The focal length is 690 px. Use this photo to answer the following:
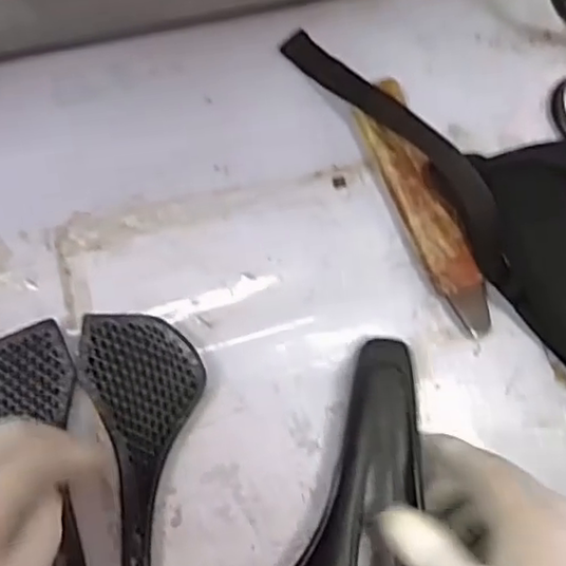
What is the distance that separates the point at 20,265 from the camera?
46.1 cm

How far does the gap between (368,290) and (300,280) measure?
0.046 m

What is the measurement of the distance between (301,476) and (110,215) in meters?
0.216

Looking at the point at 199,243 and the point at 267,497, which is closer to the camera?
the point at 267,497

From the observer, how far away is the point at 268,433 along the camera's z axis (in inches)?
17.35

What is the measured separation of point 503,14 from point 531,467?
32.9 cm

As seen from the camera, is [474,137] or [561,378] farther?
[474,137]

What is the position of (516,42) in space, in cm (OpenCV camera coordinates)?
(17.2, -17.7, 52.3)

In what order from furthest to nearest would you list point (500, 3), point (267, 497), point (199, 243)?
1. point (500, 3)
2. point (199, 243)
3. point (267, 497)

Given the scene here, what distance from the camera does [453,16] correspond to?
20.61 inches

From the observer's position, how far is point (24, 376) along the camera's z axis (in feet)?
1.414

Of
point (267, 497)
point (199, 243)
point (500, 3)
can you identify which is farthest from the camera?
point (500, 3)

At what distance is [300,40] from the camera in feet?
1.679

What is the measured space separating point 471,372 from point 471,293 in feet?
0.170

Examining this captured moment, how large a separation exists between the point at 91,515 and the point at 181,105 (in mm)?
284

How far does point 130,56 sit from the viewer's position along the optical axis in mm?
509

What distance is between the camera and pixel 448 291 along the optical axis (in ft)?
1.499

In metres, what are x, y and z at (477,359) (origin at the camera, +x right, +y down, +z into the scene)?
(0.127, 0.051, 0.458)

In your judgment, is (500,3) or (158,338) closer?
(158,338)

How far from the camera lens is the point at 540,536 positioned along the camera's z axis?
0.354 m

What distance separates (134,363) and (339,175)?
0.191 meters

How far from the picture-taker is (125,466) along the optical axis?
421 millimetres

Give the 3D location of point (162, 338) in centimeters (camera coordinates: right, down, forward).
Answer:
(-7.8, 3.6, 43.9)
